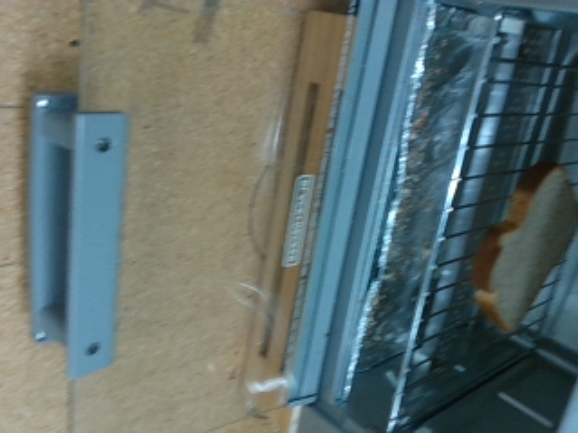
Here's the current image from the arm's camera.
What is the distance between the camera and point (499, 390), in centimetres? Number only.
44.4
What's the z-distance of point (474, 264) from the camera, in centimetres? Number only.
35.8
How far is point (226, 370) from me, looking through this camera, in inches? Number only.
17.4
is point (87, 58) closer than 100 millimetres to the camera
nope
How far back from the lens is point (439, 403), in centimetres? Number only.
41.7
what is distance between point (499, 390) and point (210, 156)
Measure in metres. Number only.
0.295
